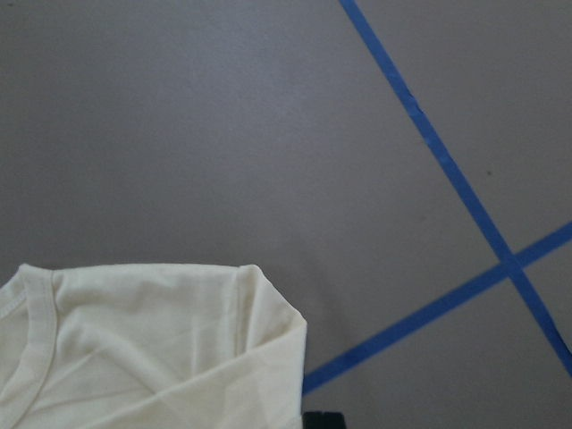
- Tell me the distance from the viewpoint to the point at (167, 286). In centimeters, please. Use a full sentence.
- The range from the camera to the point at (167, 286) is 25 cm.
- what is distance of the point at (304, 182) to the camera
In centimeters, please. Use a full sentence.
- The z-distance from the camera to the point at (304, 182) is 27 cm.
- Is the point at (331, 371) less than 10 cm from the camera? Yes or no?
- No.
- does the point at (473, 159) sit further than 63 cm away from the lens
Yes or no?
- No.
